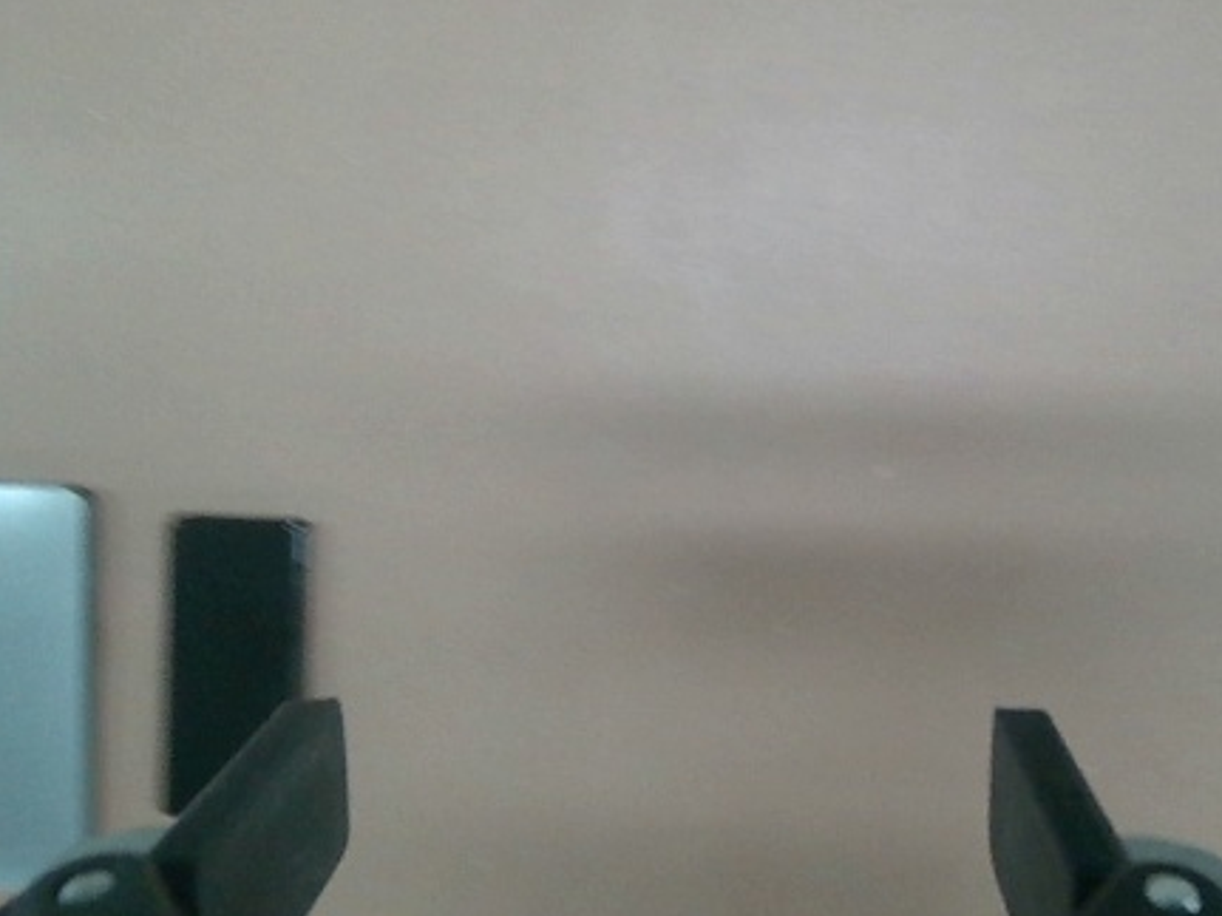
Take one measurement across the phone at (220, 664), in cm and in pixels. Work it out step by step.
True size ≈ 6.9 cm
Edges: (171, 663), (301, 666)
Size in the image = sqrt((301 - 171)^2 + (666 - 663)^2) = 130 px
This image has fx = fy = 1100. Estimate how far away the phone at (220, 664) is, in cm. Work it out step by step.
Depth = focal length * true size / size in the image = 1100 * 6.9 / 130 = 58.4 cm
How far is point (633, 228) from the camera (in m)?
0.544
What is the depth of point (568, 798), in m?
0.556
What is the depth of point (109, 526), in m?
0.565
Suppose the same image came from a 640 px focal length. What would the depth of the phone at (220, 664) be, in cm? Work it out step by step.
Depth = focal length * true size / size in the image = 640 * 6.9 / 130 = 34.0 cm
